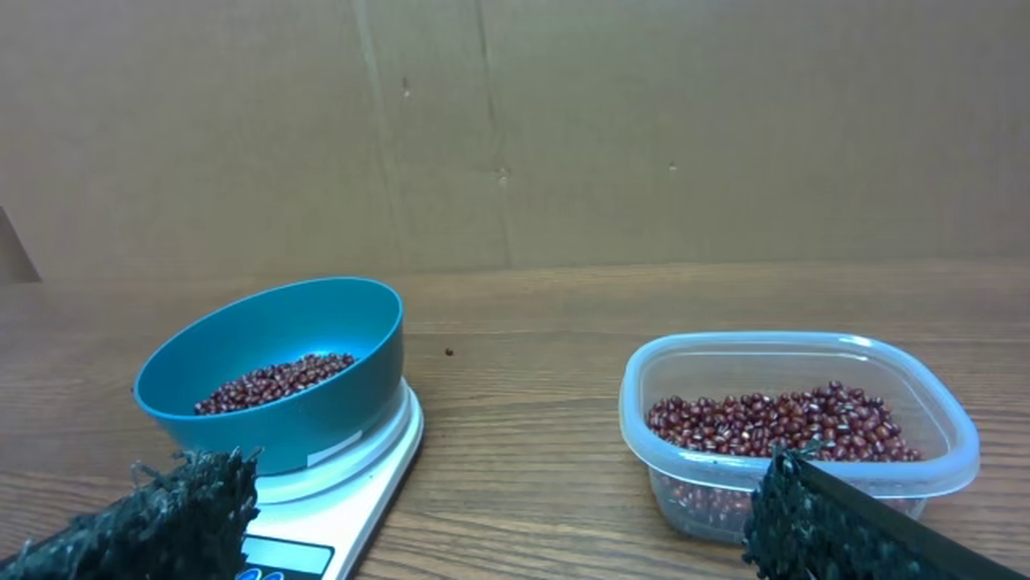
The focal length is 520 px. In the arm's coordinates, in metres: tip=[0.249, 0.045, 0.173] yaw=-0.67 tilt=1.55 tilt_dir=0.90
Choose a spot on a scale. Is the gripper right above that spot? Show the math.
Scale: at (324, 501)
Spot straight below the gripper: below the picture
Offset right in the picture ≈ -0.134 m
Offset up in the picture ≈ 0.153 m
Picture right, in the arm's axes = (cos(yaw), sin(yaw)) = (cos(-0.67), sin(-0.67)) = (0.784, -0.621)
Picture up, in the arm's axes = (-sin(yaw), cos(yaw)) = (0.621, 0.784)
Move = offset right * picture right + offset up * picture up = -0.134 * (0.784, -0.621) + 0.153 * (0.621, 0.784) = (-0.010, 0.203) m
Target = tip + move = (0.249, 0.045) + (-0.010, 0.203) = (0.239, 0.248) m
Length of the move = sqrt((-0.010)^2 + 0.203^2) = 0.203 m
Lined up (within 0.02 m)? 0.203 >= 0.02, so no
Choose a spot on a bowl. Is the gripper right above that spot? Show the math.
Bowl: at (330, 314)
Spot straight below the gripper: below the picture
Offset right in the picture ≈ -0.161 m
Offset up in the picture ≈ 0.296 m
Picture right, in the arm's axes = (cos(yaw), sin(yaw)) = (cos(-0.67), sin(-0.67)) = (0.784, -0.621)
Picture up, in the arm's axes = (-sin(yaw), cos(yaw)) = (0.621, 0.784)
Move = offset right * picture right + offset up * picture up = -0.161 * (0.784, -0.621) + 0.296 * (0.621, 0.784) = (0.058, 0.332) m
Target = tip + move = (0.249, 0.045) + (0.058, 0.332) = (0.307, 0.377) m
Length of the move = sqrt(0.058^2 + 0.332^2) = 0.337 m
Lined up (within 0.02 m)? 0.337 >= 0.02, so no
